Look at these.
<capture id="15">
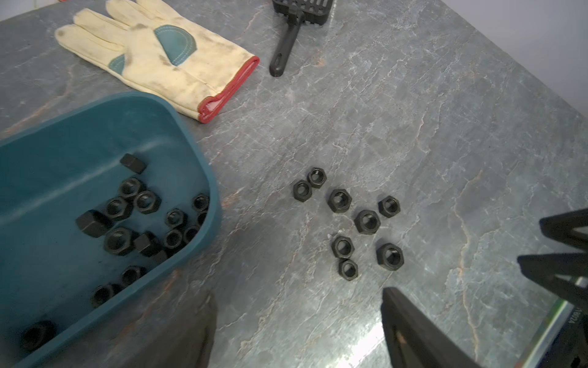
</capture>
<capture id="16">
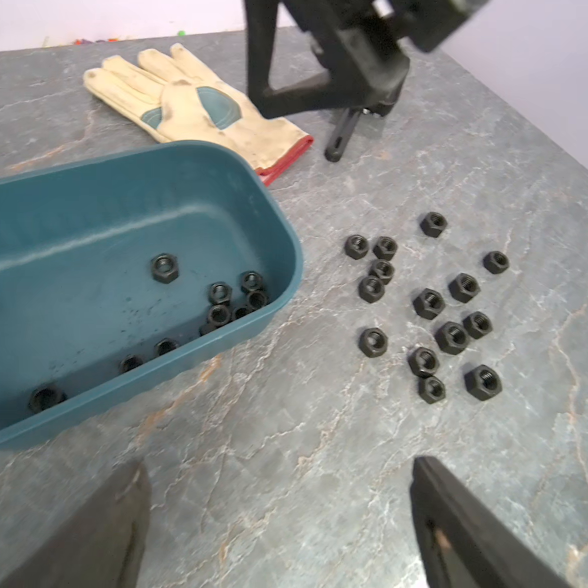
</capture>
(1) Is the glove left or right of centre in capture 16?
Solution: left
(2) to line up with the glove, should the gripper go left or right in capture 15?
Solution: left
